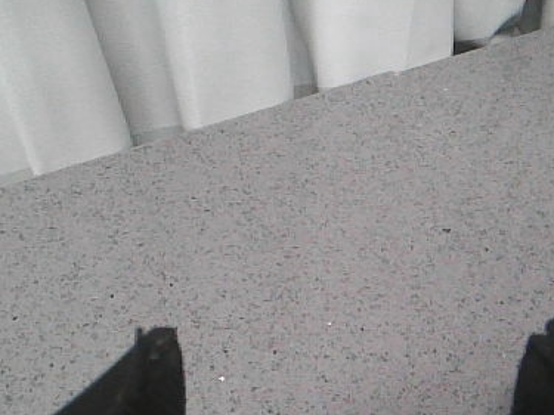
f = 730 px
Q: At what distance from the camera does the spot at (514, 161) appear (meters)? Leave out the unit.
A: 0.538
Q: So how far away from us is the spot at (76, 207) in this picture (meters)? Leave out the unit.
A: 0.518
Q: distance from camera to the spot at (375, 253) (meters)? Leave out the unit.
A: 0.487
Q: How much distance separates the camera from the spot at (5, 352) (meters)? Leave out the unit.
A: 0.449
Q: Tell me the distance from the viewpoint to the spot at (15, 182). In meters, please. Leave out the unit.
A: 0.539
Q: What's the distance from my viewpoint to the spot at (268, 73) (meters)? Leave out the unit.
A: 0.559
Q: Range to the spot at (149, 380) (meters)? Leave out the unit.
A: 0.096
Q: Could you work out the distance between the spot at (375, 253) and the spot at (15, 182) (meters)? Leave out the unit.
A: 0.259
